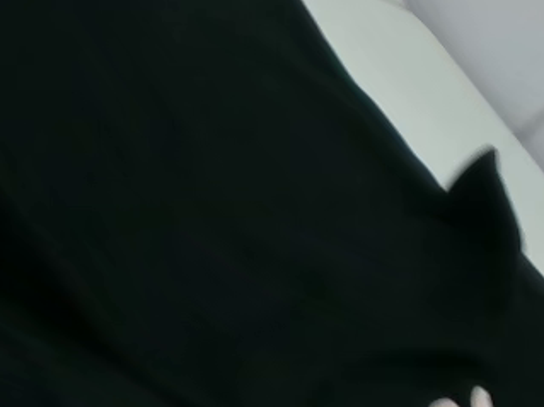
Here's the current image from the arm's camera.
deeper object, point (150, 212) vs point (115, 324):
Point (150, 212)
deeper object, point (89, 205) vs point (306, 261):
Point (306, 261)
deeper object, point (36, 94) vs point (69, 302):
Point (36, 94)
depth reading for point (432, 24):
103.0 centimeters
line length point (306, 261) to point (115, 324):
12.9 centimeters
